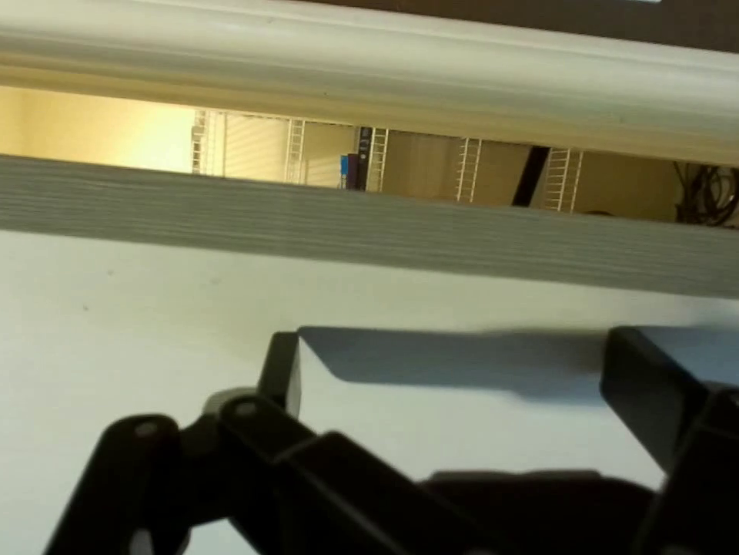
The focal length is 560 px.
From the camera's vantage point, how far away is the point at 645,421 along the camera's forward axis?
140 mm

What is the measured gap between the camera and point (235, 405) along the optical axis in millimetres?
114

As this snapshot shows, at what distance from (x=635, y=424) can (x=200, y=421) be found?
0.106 meters

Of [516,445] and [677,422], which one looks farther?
[516,445]

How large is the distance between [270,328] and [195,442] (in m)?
0.052

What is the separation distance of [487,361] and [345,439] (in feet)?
0.269

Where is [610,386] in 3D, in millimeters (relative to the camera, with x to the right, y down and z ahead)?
(66, 30, 158)

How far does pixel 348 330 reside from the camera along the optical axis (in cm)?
16.2

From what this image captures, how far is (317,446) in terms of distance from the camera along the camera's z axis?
0.095m

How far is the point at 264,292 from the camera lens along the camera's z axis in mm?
155

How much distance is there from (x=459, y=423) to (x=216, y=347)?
7.9 cm

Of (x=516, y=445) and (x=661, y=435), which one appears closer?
(x=661, y=435)

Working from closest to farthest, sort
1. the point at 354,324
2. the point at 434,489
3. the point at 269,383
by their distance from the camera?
the point at 434,489, the point at 269,383, the point at 354,324

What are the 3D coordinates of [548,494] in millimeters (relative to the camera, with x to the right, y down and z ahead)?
(29, 35, 93)

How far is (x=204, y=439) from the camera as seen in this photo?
0.112 meters

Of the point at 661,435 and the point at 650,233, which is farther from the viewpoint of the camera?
the point at 650,233

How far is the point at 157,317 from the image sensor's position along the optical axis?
0.515ft

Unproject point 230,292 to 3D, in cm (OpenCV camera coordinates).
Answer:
(-3.8, 0.4, 15.4)

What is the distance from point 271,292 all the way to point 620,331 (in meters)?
0.095

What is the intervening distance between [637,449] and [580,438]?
0.063 feet

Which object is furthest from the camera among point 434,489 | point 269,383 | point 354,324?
point 354,324

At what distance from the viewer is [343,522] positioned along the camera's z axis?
82mm

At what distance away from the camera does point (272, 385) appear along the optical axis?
0.126 metres
